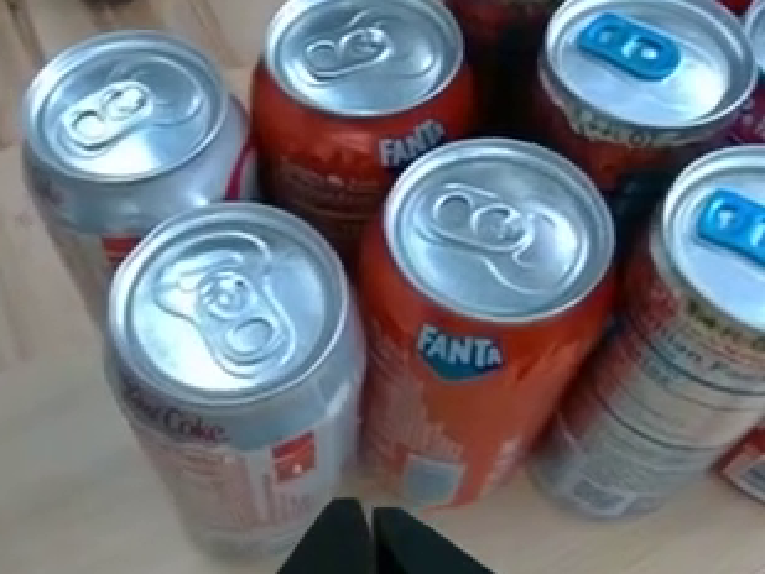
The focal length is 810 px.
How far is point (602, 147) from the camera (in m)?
0.199
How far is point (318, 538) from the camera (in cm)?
9.0
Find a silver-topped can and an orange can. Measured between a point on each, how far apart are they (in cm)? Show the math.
Silver-topped can: at (236, 350), depth ≈ 17.6 cm
Orange can: at (488, 236), depth ≈ 19.1 cm
Difference in the image plane ≈ 6.5 cm
Depth difference = 19.1 - 17.6 = 1.5 cm
Distance = sqrt(difference in the image plane^2 + depth difference^2) = sqrt(6.5^2 + 1.5^2) = 6.7 cm
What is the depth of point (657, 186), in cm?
20.3
